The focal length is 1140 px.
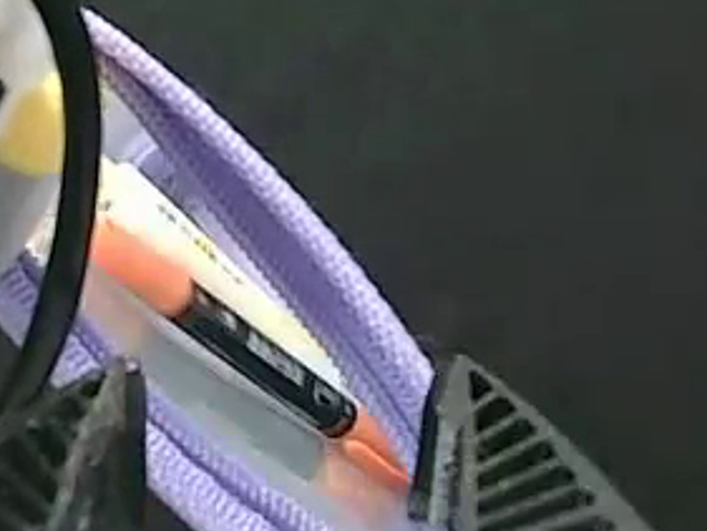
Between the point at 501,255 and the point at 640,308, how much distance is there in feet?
0.151

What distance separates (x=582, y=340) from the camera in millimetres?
366

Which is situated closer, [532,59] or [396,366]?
[396,366]

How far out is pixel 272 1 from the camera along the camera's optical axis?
14.68 inches

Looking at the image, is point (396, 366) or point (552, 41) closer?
point (396, 366)

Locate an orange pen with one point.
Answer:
(225, 328)

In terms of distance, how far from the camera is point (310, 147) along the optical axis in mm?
364

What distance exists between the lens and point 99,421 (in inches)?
4.65

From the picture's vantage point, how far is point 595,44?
1.281ft

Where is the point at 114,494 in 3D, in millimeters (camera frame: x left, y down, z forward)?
(25, 24, 121)

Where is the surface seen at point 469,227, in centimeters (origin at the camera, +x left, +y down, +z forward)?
(-3.6, -1.2, 36.7)

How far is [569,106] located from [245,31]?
0.109m

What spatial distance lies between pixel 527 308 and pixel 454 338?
1.00 inches

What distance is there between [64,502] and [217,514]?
0.202 feet

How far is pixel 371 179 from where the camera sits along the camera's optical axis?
14.37 inches

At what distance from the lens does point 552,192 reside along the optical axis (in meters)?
0.375

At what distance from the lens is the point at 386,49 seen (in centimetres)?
37.6
